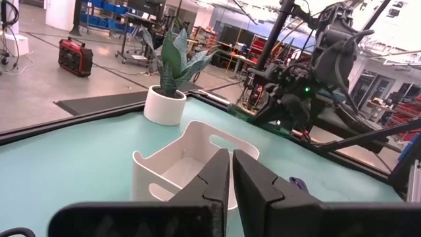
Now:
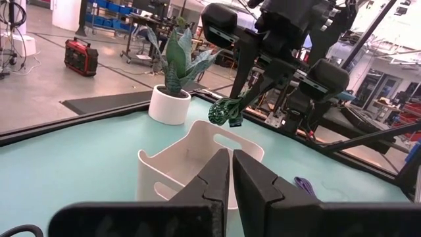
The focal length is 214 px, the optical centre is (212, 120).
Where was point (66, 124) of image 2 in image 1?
[60, 124]
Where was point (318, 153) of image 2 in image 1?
[313, 153]
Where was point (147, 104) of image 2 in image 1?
[142, 104]
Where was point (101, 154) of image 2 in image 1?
[96, 155]
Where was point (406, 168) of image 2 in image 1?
[398, 168]
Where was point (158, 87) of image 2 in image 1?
[154, 88]
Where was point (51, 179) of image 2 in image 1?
[44, 181]
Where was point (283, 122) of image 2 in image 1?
[279, 122]
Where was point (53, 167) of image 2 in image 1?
[46, 169]
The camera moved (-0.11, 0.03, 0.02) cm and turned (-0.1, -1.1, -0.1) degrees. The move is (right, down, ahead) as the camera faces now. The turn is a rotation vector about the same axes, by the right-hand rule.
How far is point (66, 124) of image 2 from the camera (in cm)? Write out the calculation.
Match in image 1: (60, 124)
Lens distortion: small
Corrected for the turn = (60, 124) rotated by (0.1, 1.1, 0.1) degrees = (66, 123)
Disparity in y = 123 − 124 = -1 px, too small to triangulate
Depth by eye ≈ 40.1 cm
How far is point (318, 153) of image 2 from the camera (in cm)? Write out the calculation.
Match in image 1: (313, 153)
Lens distortion: small
Corrected for the turn = (313, 153) rotated by (0.1, 1.1, 0.1) degrees = (318, 153)
Disparity in x = 318 − 318 = 0 px, too small to triangulate
Depth by eye ≈ 74.4 cm
